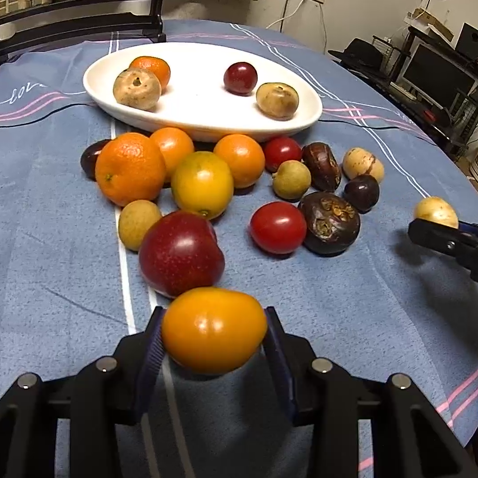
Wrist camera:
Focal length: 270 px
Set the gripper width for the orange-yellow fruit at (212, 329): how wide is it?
That'd be about 38 mm.
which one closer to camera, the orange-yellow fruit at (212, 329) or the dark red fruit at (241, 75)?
Closer: the orange-yellow fruit
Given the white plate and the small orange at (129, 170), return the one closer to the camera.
The small orange is nearer.
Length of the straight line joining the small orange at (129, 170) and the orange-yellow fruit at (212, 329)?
The distance is about 97 mm.
